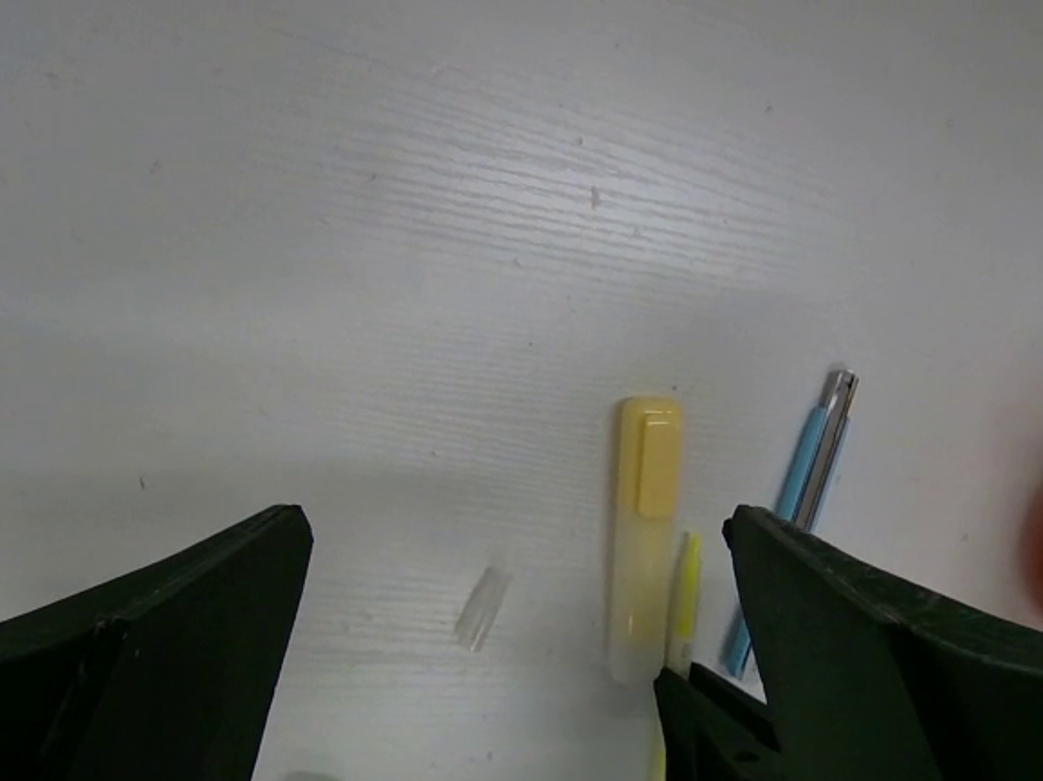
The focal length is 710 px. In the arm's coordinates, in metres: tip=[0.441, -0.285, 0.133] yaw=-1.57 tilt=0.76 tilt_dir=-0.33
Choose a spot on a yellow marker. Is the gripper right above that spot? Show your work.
Yellow marker: pixel (652, 422)
Where the gripper would land: (439, 434)
Offset right in the image ≈ 0.077 m
Offset up in the image ≈ 0.002 m
Image right, in the arm's axes = (cos(yaw), sin(yaw)) = (cos(-1.57), sin(-1.57)) = (0.001, -1.000)
Image up, in the arm's axes = (-sin(yaw), cos(yaw)) = (1.000, 0.001)
Move = offset right × image right + offset up × image up = 0.077 × (0.001, -1.000) + 0.002 × (1.000, 0.001) = (0.002, -0.077) m
New position = tip + move = (0.441, -0.285) + (0.002, -0.077) = (0.443, -0.362) m
Distance to move = √(0.002² + (-0.077)²) = 0.077 m
Lined up (within 0.02 m)? 0.077 ≥ 0.02, so no
